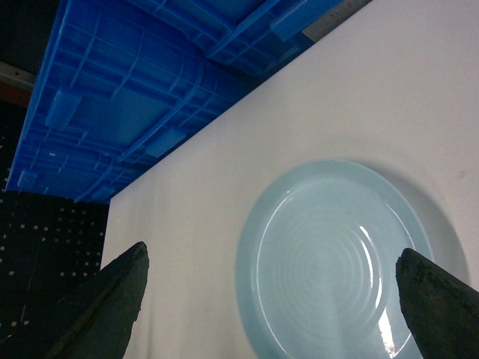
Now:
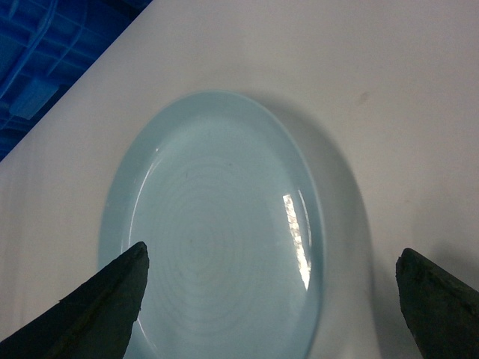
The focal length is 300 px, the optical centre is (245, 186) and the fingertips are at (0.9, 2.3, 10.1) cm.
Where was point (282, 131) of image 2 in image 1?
[395, 193]
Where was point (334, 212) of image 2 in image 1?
[439, 258]
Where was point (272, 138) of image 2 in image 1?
[385, 197]
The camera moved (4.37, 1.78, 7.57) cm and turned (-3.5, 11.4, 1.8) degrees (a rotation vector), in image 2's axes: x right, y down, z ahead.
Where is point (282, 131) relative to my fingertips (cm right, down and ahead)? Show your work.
In image 1: (395, 193)
Lens distortion: small
Without the rotation = (395, 193) rotated by (3.5, -11.4, -1.8) degrees = (326, 171)
Disparity in x = 326 - 282 = 44 px
Pixels from centre = 326 - 245 = 81 px
Depth = (focal length * move right - pixels from centre * move ahead) / disparity = (300 * 4.37 - 81 * 7.57) / 44 = (1311 - 613.17) / 44 = 697.83 / 44 = 15.9 cm
Right of the camera = (x - centre x) * depth / focal length = (282 - 245) * 15.9 / 300 = 2.0 cm
Down from the camera = (y - centre y) * depth / focal length = (131 - 186) * 15.9 / 300 = -2.9 cm
Offset = (right, down, depth) - fingertips = (2.0, -2.9, 15.9) - (0.9, 2.3, 10.1) = (1.1, -5.2, 5.8) cm
Between the fingers? no
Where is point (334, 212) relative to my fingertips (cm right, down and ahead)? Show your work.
In image 1: (439, 258)
Lens distortion: small, but there's too little parallax to triangulate reliably
Depth by eye: about 13.8 cm
Right of the camera = (x - centre x) * depth / focal length = (334 - 245) * 13.8 / 300 = 4.1 cm
Down from the camera = (y - centre y) * depth / focal length = (212 - 186) * 13.8 / 300 = 1.2 cm
Offset = (right, down, depth) - fingertips = (4.1, 1.2, 13.8) - (0.9, 2.3, 10.1) = (3.2, -1.1, 3.7) cm
Between the fingers? no
